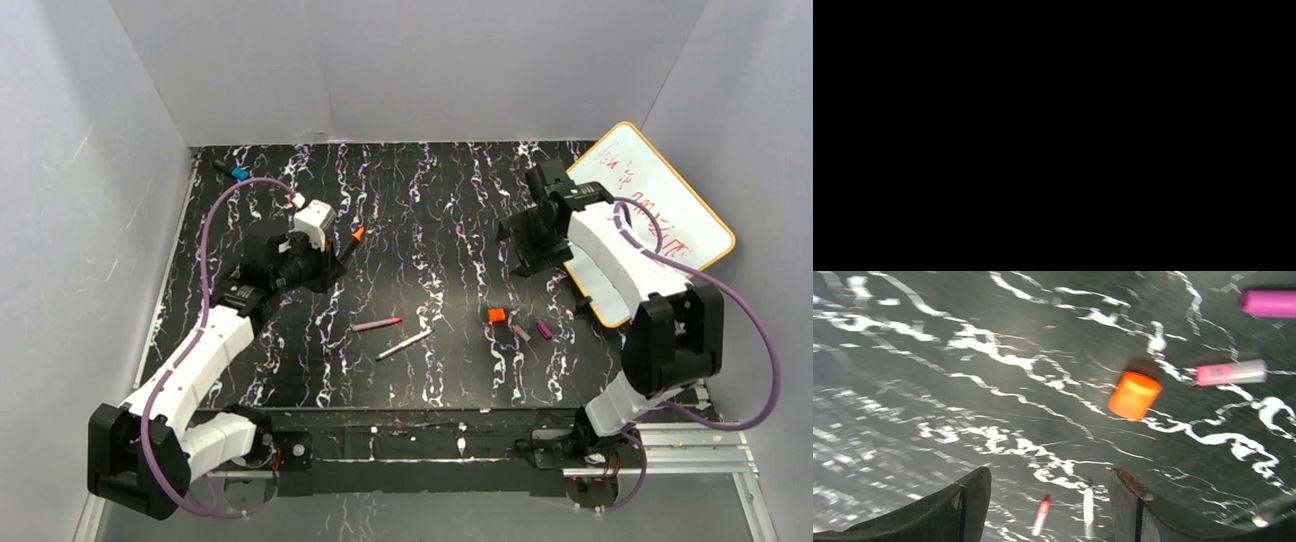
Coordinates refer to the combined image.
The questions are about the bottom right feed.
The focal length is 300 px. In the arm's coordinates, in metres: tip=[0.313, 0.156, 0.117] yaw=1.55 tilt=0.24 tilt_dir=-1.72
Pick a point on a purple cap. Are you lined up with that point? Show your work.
Purple cap: pixel (1292, 303)
Going straight down, the gripper lands at: (1084, 361)
Gap right in the image ≈ 0.108 m
Gap up in the image ≈ 0.057 m
Image right, in the arm's axes = (cos(yaw), sin(yaw)) = (cos(1.55), sin(1.55)) = (0.021, 1.000)
Image up, in the arm's axes = (-sin(yaw), cos(yaw)) = (-1.000, 0.021)
Move = gap right × image right + gap up × image up = 0.108 × (0.021, 1.000) + 0.057 × (-1.000, 0.021) = (-0.055, 0.109) m
New position = tip + move = (0.313, 0.156) + (-0.055, 0.109) = (0.258, 0.265) m
Length of the move = √((-0.055)² + 0.109²) = 0.122 m
Lined up (within 0.02 m)? 0.122 ≥ 0.02, so no
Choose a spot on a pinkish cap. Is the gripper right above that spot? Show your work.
Pinkish cap: pixel (1230, 372)
Going straight down, the gripper lands at: (1084, 361)
Gap right in the image ≈ 0.096 m
Gap up in the image ≈ 0.010 m (measured in the arm's xy plane; from this camera angle, the point appears below the landing spot)
Image right, in the arm's axes = (cos(yaw), sin(yaw)) = (cos(1.55), sin(1.55)) = (0.021, 1.000)
Image up, in the arm's axes = (-sin(yaw), cos(yaw)) = (-1.000, 0.021)
Move = gap right × image right + gap up × image up = 0.096 × (0.021, 1.000) + 0.010 × (-1.000, 0.021) = (-0.008, 0.096) m
New position = tip + move = (0.313, 0.156) + (-0.008, 0.096) = (0.305, 0.252) m
Length of the move = √((-0.008)² + 0.096²) = 0.096 m
Lined up (within 0.02 m)? 0.096 ≥ 0.02, so no
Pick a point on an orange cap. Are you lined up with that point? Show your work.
Orange cap: pixel (1134, 395)
Going straight down, the gripper lands at: (1084, 361)
Gap right in the image ≈ 0.039 m
Gap up in the image ≈ -0.013 m
Image right, in the arm's axes = (cos(yaw), sin(yaw)) = (cos(1.55), sin(1.55)) = (0.021, 1.000)
Image up, in the arm's axes = (-sin(yaw), cos(yaw)) = (-1.000, 0.021)
Move = gap right × image right + gap up × image up = 0.039 × (0.021, 1.000) + (-0.013) × (-1.000, 0.021) = (0.014, 0.039) m
New position = tip + move = (0.313, 0.156) + (0.014, 0.039) = (0.327, 0.195) m
Length of the move = √(0.014² + 0.039²) = 0.041 m
Lined up (within 0.02 m)? 0.041 ≥ 0.02, so no
